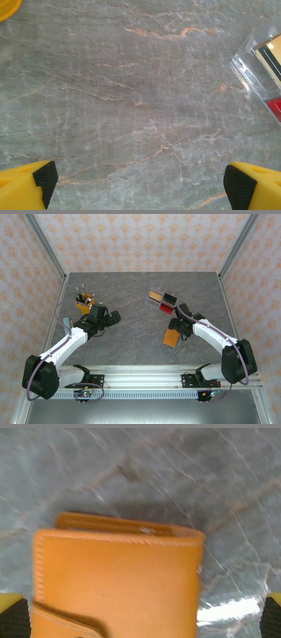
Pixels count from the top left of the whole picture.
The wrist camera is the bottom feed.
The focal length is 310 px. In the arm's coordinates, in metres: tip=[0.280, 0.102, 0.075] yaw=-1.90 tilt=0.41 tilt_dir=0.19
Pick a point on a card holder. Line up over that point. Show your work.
Card holder: at (121, 596)
Spot straight below the gripper: (165, 560)
Gap right in the image ≈ -0.019 m
Gap up in the image ≈ -0.017 m
Image right, in the arm's axes = (cos(yaw), sin(yaw)) = (cos(-1.90), sin(-1.90)) = (-0.323, -0.946)
Image up, in the arm's axes = (-sin(yaw), cos(yaw)) = (0.946, -0.323)
Move = gap right × image right + gap up × image up = -0.019 × (-0.323, -0.946) + (-0.017) × (0.946, -0.323) = (-0.010, 0.023) m
Goal = tip + move = (0.280, 0.102) + (-0.010, 0.023) = (0.270, 0.125) m
Distance to move = √((-0.010)² + 0.023²) = 0.025 m
Already lined up (within 0.02 m)? 0.025 ≥ 0.02, so no
